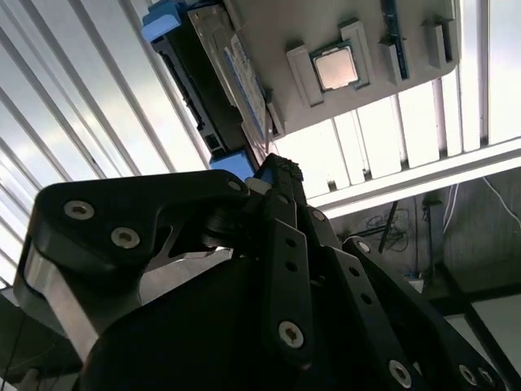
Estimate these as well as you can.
Query: I'm wondering whether the square silver processor chip @ column 334, row 64 is less wide than 0.8 inches. Answer yes or no.
Result: no
